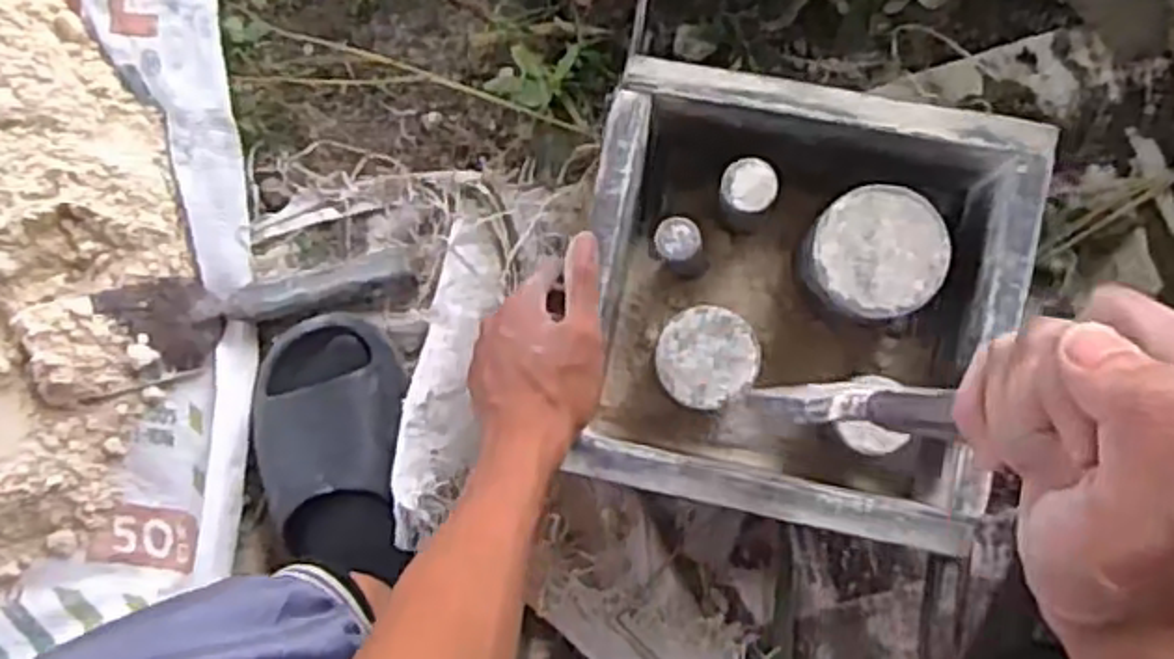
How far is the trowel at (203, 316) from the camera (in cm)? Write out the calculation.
Endpoints: (27, 361), (417, 282)
Physical size ≈ 27.6 cm
Apparent size = sqrt((417 - 27)^2 + (361 - 282)^2) = 398 px
Focal length ≈ 1040 px
Distance = focal length * physical size / apparent size = 1040 * 27.6 / 398 = 72.1 cm
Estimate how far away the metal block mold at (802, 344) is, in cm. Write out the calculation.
Endpoints: (593, 221), (1027, 300)
Physical size ≈ 26.7 cm
Apparent size = sqrt((1027 - 593)^2 + (300 - 221)^2) = 441 px
Distance = focal length * physical size / apparent size = 1040 * 26.7 / 441 = 63.0 cm
